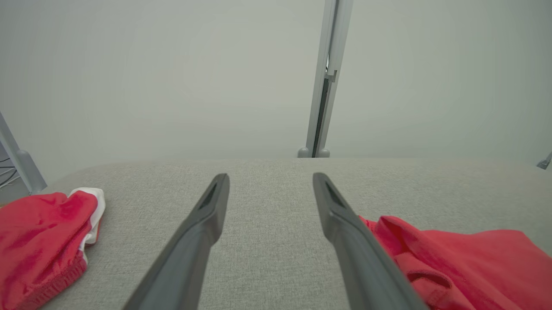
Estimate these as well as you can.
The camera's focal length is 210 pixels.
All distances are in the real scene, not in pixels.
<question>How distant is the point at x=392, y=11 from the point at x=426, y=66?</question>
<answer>about 21.0 centimeters</answer>
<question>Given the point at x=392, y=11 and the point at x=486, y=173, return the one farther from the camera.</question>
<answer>the point at x=392, y=11</answer>
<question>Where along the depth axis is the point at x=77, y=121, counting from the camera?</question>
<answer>about 64.0 centimeters</answer>
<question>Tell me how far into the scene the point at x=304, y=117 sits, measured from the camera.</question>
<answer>about 71.4 centimeters</answer>
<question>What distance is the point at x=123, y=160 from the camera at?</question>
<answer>about 71.9 centimeters</answer>
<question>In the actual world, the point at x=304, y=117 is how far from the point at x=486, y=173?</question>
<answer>about 48.4 centimeters</answer>
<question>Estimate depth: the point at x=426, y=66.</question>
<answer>about 64.9 centimeters</answer>
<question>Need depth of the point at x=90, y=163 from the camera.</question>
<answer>about 71.4 centimeters</answer>
